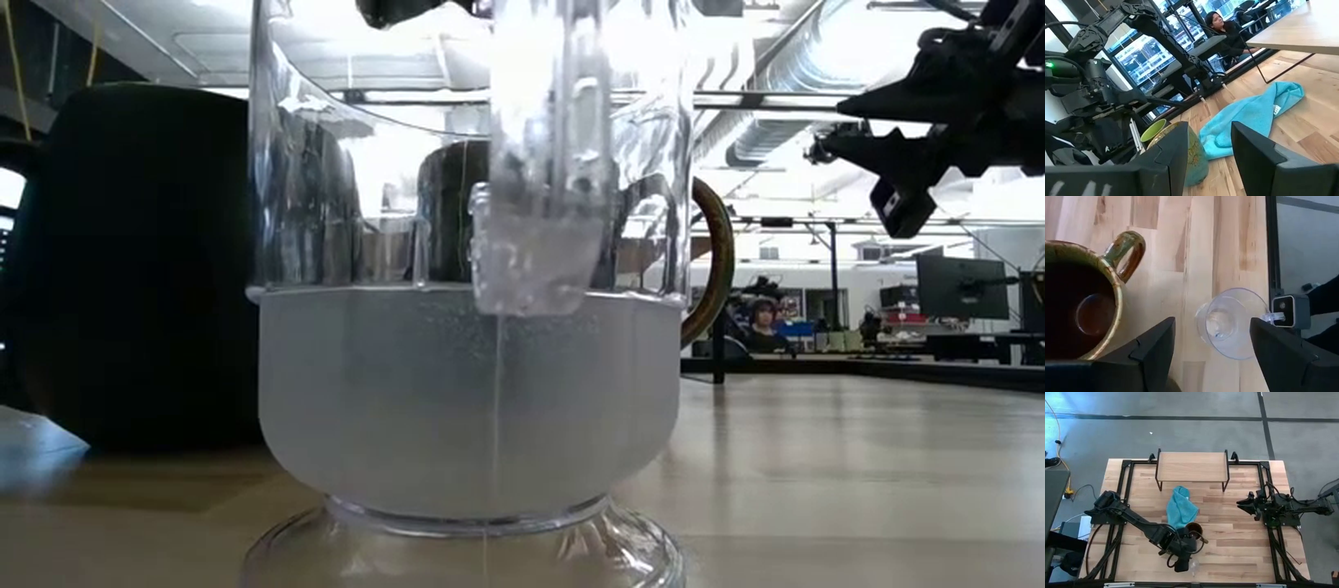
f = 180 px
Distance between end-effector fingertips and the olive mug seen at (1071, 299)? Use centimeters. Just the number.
18.9

